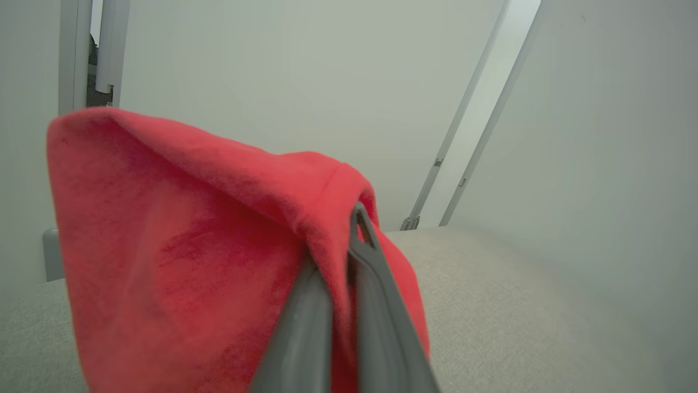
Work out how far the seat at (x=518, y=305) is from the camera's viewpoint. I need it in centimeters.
45.7 centimeters.
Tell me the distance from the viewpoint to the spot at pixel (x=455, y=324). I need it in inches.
The camera is 14.4 inches from the spot at pixel (x=455, y=324).
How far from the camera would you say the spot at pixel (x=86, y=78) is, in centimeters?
The depth is 38.4 centimeters.
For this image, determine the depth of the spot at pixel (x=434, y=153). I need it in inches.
It's 43.2 inches away.
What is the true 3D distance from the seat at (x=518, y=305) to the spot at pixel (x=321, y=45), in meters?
Looks like 0.649 meters.
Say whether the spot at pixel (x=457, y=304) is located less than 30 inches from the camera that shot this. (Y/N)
Y
